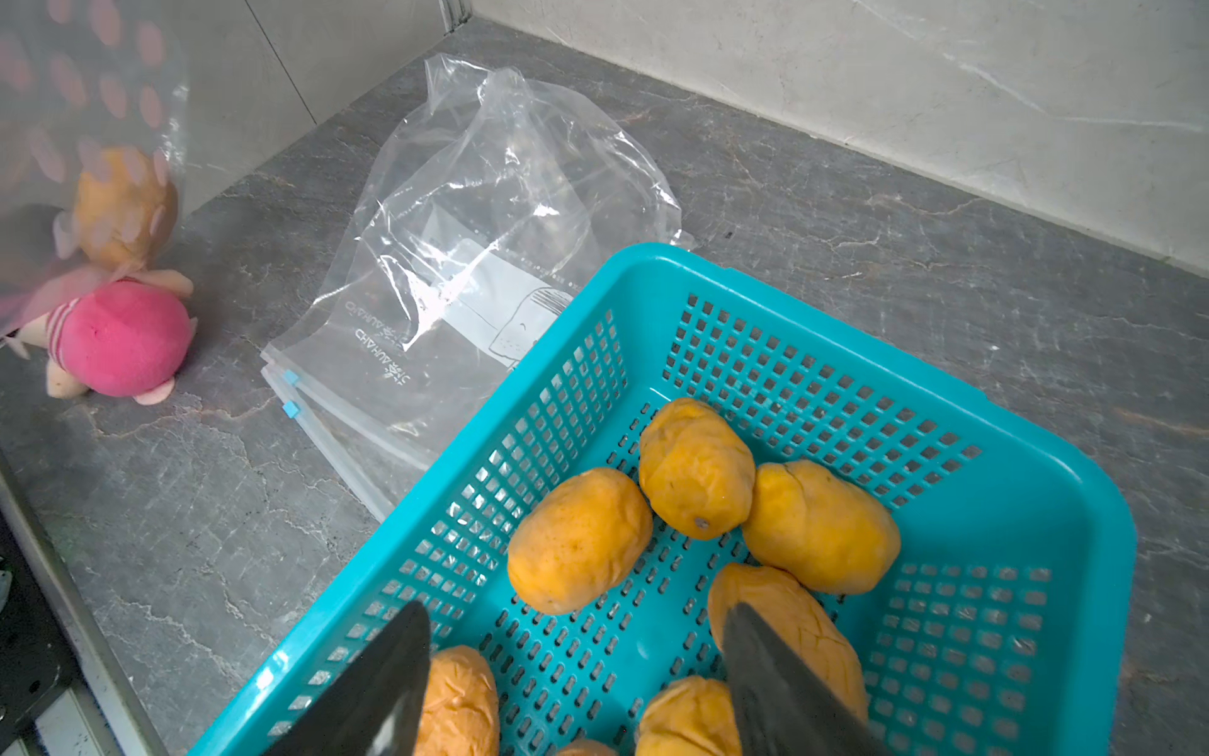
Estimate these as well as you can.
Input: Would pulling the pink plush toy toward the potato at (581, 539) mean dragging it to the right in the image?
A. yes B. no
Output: A
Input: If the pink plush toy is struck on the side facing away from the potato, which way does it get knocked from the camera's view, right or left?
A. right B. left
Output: A
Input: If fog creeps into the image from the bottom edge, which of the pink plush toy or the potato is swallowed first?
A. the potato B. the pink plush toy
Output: A
